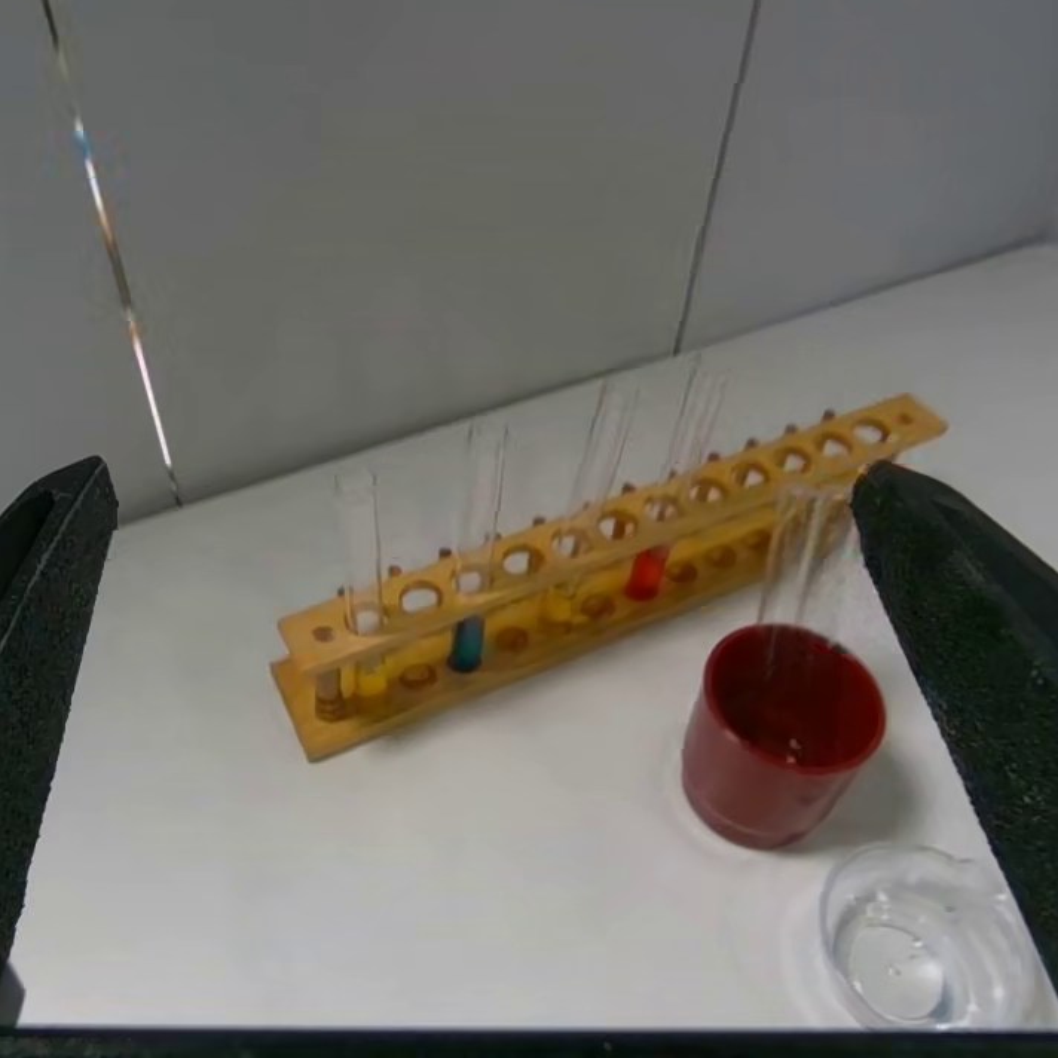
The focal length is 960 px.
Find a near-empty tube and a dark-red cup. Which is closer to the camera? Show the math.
Near-empty tube: at (650, 557), depth ≈ 55.2 cm
Dark-red cup: at (789, 711), depth ≈ 48.6 cm
Comparison: 48.6 < 55.2
Closer to the camera: dark-red cup
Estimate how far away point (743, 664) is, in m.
0.470
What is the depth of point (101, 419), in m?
0.597
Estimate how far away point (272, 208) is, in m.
0.549
